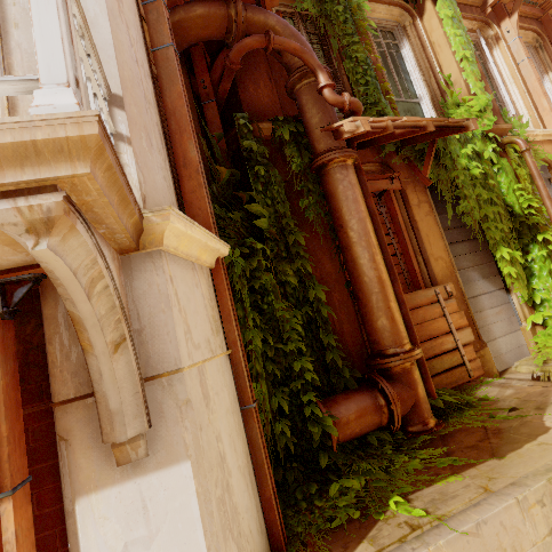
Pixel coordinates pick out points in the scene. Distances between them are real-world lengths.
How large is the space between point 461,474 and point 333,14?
25.9 feet

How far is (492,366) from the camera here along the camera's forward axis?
6.29 metres

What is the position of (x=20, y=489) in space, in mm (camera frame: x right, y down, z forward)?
(-1227, 1014, 1885)

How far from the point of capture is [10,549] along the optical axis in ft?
5.82

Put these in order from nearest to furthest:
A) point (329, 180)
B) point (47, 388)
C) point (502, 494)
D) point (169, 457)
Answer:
point (169, 457) → point (47, 388) → point (502, 494) → point (329, 180)

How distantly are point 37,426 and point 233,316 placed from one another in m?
1.54

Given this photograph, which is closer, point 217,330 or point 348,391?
point 217,330

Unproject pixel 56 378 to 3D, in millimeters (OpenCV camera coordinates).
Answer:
(-1164, 534, 2027)

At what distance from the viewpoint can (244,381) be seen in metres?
3.11

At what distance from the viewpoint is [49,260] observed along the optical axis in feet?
4.33

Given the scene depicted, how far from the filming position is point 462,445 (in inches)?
154

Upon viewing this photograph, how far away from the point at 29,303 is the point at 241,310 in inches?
70.5

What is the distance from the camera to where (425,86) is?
792 centimetres

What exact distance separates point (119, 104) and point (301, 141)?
10.6 ft

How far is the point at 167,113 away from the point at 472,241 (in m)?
6.35

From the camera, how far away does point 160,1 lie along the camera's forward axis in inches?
141

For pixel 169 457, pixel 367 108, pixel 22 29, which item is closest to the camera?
pixel 169 457

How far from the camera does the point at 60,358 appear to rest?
2047 millimetres

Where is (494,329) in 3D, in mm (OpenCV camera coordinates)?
(4118, 978, 6912)

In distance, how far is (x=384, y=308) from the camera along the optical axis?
4701 mm

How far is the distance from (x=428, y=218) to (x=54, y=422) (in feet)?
20.5

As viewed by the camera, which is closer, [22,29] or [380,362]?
[22,29]

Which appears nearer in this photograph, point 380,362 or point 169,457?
point 169,457
